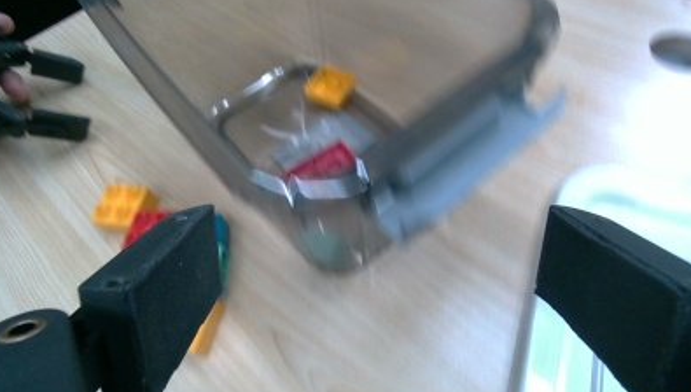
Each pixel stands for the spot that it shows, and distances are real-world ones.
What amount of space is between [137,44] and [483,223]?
22.3cm

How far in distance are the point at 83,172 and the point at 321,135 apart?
0.654 ft

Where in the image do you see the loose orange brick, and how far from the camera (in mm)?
(121, 203), 267 mm

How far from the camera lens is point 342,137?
302mm

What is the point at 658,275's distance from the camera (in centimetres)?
6.2

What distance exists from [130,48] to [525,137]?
0.179m

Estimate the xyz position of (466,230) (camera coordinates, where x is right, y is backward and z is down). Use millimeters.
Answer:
(80, -251, 23)

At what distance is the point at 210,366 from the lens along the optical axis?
0.220 metres

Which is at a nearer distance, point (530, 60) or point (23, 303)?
point (530, 60)

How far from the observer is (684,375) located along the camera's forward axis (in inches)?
2.40

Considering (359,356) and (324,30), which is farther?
(324,30)

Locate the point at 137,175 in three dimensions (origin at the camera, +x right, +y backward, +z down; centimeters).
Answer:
(-16.7, -30.4, -1.6)

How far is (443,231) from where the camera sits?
25.2 centimetres

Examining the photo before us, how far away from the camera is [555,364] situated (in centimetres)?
19.6

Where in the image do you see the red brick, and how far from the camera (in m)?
(322, 161), 0.286 m

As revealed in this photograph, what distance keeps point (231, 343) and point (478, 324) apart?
0.480 feet

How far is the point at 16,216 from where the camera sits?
29.5 cm

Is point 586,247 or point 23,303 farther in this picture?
point 23,303

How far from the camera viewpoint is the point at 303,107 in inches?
12.79
